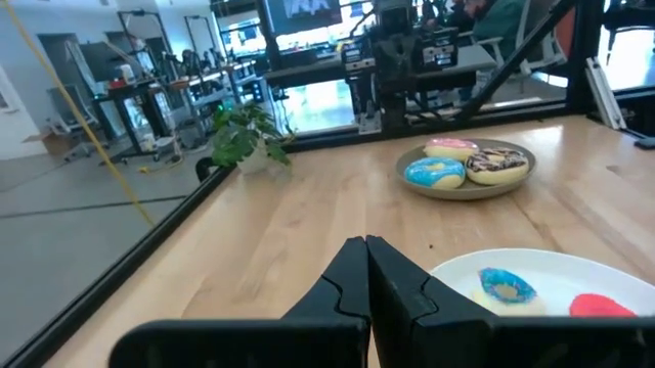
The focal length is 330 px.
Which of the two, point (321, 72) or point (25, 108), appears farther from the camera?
point (25, 108)

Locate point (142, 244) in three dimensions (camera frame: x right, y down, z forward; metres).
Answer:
(-0.255, 0.078, 0.448)

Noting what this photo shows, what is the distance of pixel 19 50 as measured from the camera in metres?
3.647

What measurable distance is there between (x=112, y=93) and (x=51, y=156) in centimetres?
147.6

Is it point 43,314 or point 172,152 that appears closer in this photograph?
point 43,314

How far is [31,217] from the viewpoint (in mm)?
2680

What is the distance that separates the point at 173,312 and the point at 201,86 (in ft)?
12.739

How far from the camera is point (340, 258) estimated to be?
0.088 metres

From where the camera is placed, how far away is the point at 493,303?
25.9 cm

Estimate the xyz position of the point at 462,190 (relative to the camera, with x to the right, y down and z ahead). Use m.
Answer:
(0.166, 0.004, 0.417)

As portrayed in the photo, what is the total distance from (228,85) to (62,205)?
2100 millimetres

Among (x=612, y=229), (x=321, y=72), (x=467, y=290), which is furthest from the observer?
(x=321, y=72)

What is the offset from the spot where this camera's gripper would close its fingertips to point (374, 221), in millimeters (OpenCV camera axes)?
(47, 25, 320)

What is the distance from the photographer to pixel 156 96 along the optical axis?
350.7cm

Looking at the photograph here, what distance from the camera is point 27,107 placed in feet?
12.358

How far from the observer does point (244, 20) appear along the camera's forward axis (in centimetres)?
385.0

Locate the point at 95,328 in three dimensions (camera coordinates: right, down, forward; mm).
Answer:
(-245, 148, 343)

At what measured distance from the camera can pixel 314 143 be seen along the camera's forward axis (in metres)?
0.736

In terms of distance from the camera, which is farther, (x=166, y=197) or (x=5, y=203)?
(x=5, y=203)

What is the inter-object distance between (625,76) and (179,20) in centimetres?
434.8

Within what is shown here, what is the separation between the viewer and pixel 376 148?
67.4cm

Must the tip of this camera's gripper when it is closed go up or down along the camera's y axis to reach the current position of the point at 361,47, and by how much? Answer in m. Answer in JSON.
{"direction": "up", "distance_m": 0.253}

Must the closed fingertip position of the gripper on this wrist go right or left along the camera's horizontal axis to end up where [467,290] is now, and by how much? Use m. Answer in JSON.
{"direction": "right", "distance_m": 0.110}

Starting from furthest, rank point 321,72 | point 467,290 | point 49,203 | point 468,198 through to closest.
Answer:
1. point 49,203
2. point 321,72
3. point 468,198
4. point 467,290

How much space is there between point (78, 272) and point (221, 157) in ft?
5.703

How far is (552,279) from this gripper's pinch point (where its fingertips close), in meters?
0.256

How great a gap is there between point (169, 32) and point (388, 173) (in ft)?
13.808
